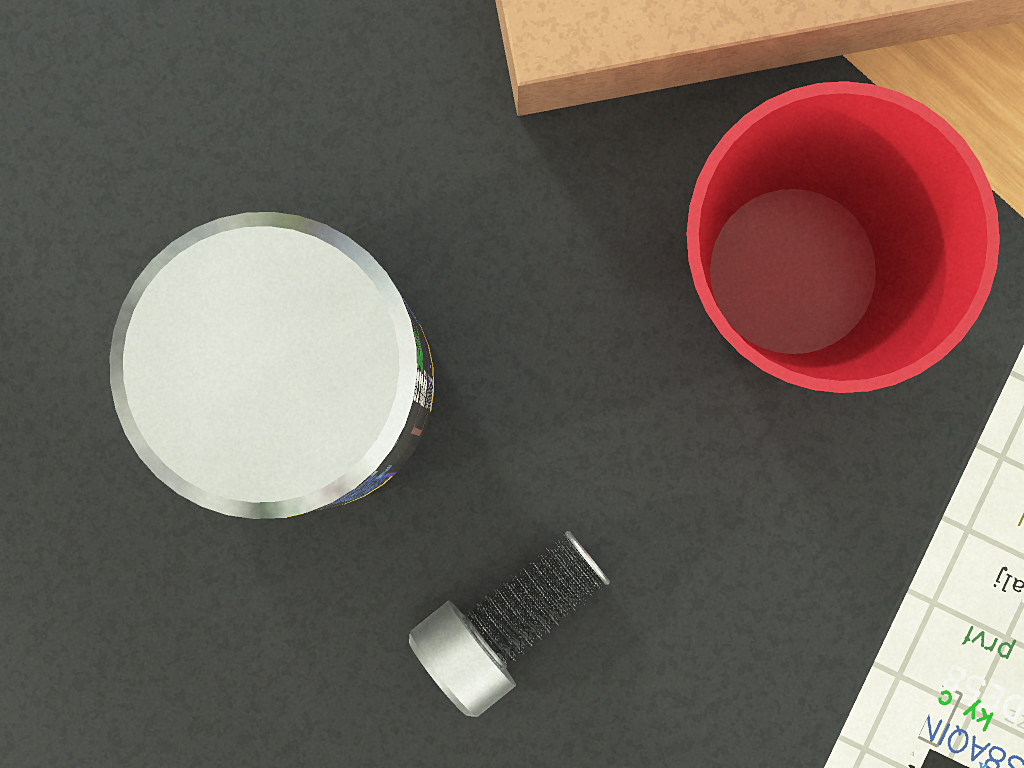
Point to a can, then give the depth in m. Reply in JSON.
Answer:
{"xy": [269, 368], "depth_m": 0.460}

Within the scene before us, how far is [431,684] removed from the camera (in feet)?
1.856

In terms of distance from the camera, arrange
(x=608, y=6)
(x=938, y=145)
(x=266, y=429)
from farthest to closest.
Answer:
1. (x=608, y=6)
2. (x=938, y=145)
3. (x=266, y=429)

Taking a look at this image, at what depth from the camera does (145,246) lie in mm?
571

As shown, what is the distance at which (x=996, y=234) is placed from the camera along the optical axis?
1.580ft

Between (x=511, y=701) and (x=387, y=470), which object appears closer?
(x=387, y=470)

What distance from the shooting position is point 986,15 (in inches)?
21.78

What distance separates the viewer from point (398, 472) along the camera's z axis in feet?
1.865

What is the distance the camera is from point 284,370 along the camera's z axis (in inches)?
18.09

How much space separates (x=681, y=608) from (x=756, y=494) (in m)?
0.040

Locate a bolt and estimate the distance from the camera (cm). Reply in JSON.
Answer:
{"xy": [494, 634], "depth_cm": 54.5}

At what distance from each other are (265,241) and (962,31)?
0.233 m

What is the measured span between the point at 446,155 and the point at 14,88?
13.0cm

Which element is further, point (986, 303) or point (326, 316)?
point (986, 303)

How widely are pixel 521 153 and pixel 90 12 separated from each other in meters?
0.135

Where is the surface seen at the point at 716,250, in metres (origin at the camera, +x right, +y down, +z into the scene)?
(0.060, -0.039, 0.567)

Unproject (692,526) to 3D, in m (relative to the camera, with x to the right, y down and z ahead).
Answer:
(0.053, 0.042, 0.568)

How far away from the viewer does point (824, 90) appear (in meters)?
0.483

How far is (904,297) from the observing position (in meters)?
0.536
